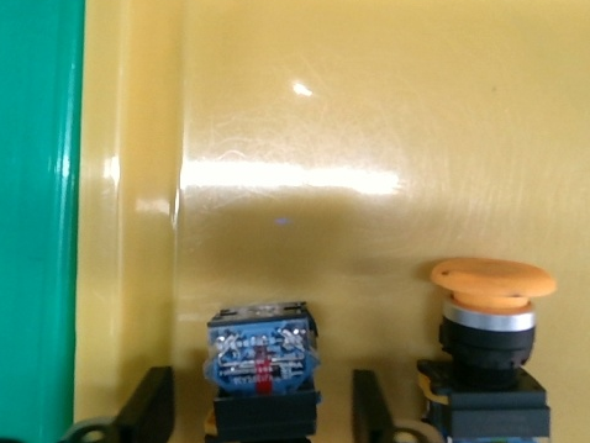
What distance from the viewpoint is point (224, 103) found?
6.92 inches

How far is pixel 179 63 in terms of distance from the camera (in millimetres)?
174

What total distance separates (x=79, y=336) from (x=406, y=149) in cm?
12.9

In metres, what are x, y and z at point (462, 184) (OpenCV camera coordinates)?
(0.063, -0.014, 0.178)

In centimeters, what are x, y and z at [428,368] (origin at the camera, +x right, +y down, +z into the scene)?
(4.8, 5.2, 17.0)

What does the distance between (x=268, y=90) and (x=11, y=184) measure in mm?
102

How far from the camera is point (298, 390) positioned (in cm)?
15.0

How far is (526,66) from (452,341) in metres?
0.105

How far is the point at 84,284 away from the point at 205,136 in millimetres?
66

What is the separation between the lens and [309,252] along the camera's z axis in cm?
17.8

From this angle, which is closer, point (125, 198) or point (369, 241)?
point (125, 198)

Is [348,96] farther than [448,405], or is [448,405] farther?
[348,96]

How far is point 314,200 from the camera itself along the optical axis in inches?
6.98

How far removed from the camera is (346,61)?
17.6 cm

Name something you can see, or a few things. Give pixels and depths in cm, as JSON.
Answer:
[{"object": "yellow-capped button", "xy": [259, 396], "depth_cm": 14.7}]

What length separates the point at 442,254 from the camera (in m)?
0.179

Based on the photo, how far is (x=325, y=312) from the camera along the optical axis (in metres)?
0.179
